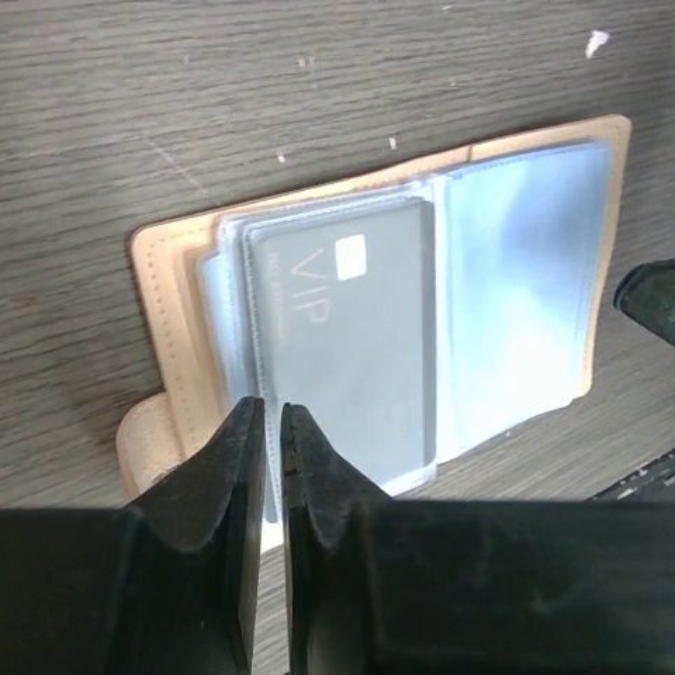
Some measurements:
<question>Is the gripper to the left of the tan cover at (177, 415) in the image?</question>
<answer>Nope</answer>
